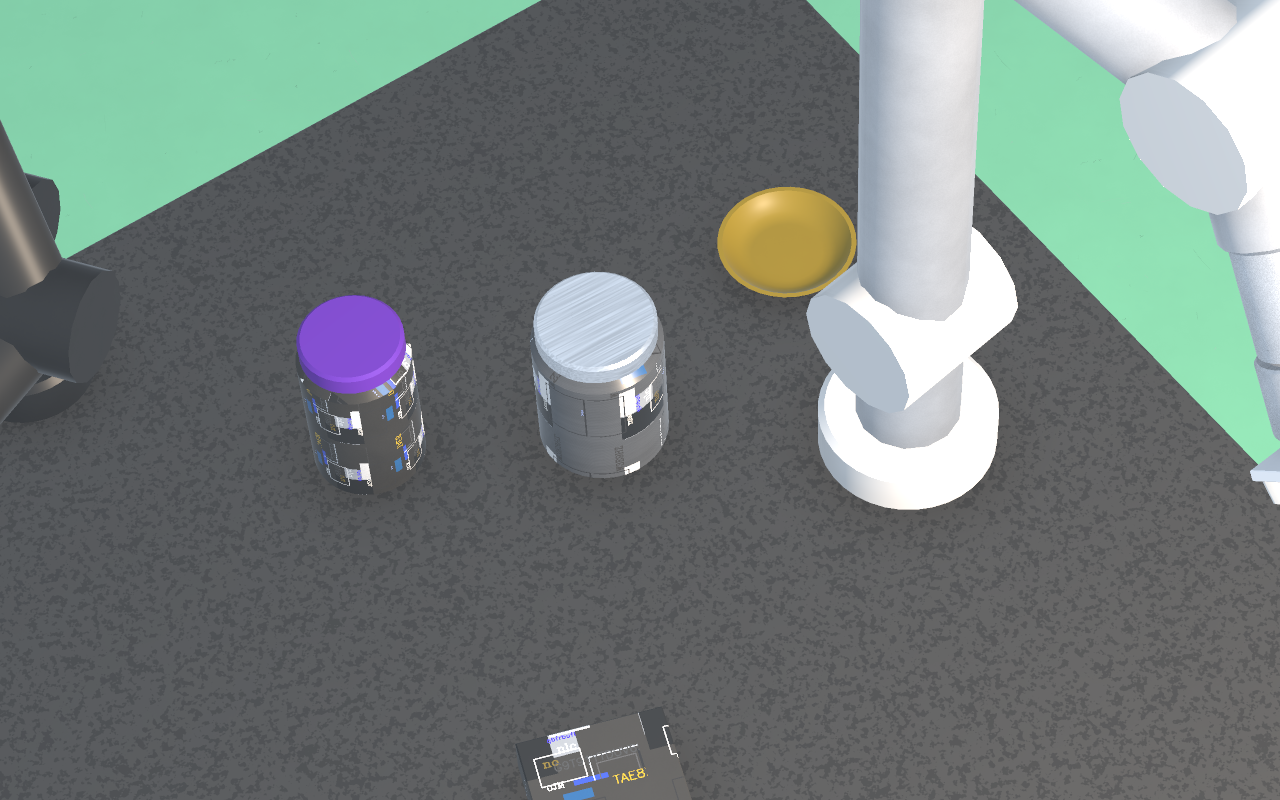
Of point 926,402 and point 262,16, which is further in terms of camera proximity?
point 262,16

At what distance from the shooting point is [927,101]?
1.837 metres

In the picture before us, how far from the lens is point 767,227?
222.9 centimetres

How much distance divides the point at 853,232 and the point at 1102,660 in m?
0.326

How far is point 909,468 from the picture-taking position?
208.6 cm

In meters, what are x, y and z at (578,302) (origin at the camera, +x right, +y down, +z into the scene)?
(-0.035, -0.056, 2.068)

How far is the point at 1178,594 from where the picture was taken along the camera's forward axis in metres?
2.071

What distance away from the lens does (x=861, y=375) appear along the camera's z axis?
2030mm

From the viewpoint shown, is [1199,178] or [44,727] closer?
[1199,178]

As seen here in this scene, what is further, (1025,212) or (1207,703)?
(1025,212)

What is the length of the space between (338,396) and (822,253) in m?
0.341

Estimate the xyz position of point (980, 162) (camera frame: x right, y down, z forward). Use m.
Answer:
(0.291, -0.203, 3.087)

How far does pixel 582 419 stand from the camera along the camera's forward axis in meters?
2.077

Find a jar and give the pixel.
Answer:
(599,375)

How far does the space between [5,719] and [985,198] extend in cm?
67.9

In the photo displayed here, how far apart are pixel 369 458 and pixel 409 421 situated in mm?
32

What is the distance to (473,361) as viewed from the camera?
2184mm

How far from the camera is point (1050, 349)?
217.3 centimetres
